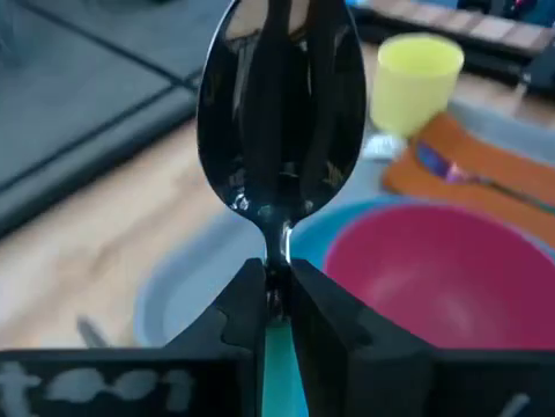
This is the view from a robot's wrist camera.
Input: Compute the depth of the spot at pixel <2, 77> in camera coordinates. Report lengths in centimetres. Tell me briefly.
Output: The spot at pixel <2, 77> sits 246.9 centimetres from the camera.
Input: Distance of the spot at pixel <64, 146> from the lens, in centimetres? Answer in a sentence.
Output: The distance between the lens and the spot at pixel <64, 146> is 191.9 centimetres.
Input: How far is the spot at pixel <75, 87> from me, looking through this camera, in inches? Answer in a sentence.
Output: The spot at pixel <75, 87> has a depth from the camera of 91.6 inches.
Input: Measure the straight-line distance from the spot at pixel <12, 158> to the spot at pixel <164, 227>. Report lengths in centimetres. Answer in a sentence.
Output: The segment joining the spot at pixel <12, 158> and the spot at pixel <164, 227> has a length of 198.6 centimetres.
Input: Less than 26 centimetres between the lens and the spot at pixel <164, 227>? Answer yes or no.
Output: No.
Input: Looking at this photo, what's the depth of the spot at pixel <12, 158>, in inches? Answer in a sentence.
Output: The z-distance from the camera to the spot at pixel <12, 158> is 73.7 inches.
